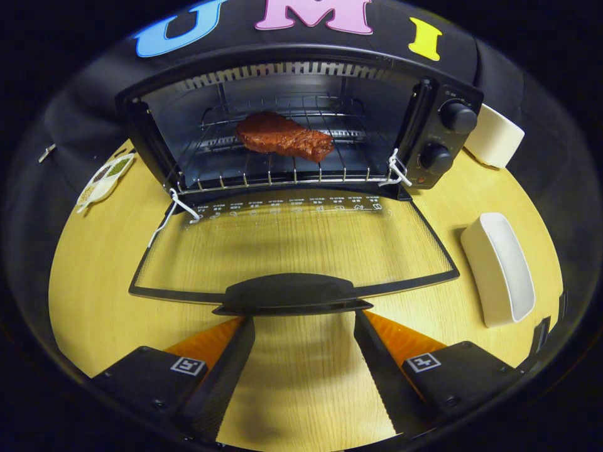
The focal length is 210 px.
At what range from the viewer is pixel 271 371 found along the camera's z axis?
0.135 m

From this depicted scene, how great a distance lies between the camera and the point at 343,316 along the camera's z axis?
0.163 m

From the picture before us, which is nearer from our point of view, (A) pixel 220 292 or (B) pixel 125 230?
(A) pixel 220 292

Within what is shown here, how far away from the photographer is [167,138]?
160 millimetres

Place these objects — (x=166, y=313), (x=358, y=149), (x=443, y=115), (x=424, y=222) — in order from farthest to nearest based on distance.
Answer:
(x=358, y=149) → (x=424, y=222) → (x=166, y=313) → (x=443, y=115)

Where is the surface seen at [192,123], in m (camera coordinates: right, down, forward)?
(-0.143, -0.156, 0.212)

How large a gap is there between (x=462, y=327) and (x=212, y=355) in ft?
0.766

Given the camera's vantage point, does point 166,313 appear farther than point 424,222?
No

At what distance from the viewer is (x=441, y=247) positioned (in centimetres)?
19.6

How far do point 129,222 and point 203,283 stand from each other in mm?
184

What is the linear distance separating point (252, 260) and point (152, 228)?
0.155 m

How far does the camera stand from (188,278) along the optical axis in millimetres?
183

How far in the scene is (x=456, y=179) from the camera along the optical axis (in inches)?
11.32

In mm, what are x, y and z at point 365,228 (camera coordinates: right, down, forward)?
(69, 2, 215)

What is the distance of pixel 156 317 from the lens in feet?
0.523

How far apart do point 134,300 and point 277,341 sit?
17.9 centimetres

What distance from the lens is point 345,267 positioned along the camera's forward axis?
189 millimetres

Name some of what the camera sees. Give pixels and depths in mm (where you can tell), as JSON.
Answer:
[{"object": "white cup", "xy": [495, 139]}, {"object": "wooden table", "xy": [95, 301]}, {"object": "long white dish", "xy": [500, 270]}, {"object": "black toaster oven", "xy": [434, 135], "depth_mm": 152}, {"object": "wire rack", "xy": [271, 176]}, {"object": "dark handle", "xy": [291, 292]}]
